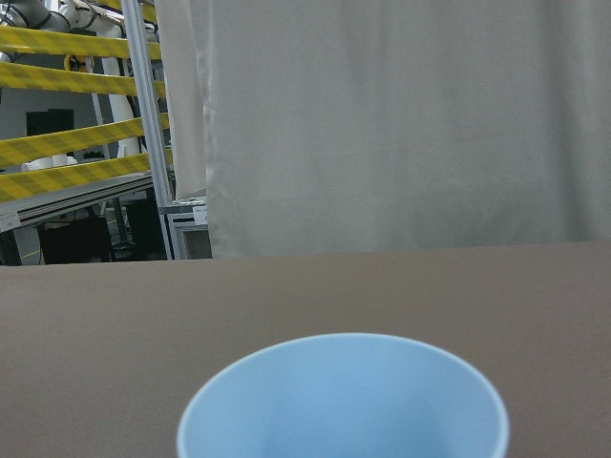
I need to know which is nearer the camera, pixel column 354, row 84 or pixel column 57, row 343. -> pixel column 57, row 343
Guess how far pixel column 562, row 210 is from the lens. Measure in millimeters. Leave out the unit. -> 970
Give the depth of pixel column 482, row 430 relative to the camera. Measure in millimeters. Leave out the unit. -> 156
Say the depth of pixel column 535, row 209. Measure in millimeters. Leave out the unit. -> 988
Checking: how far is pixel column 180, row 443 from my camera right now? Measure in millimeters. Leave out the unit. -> 151
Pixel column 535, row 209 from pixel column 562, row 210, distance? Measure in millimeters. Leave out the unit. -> 55
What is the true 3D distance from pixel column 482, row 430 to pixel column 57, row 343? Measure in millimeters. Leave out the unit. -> 328
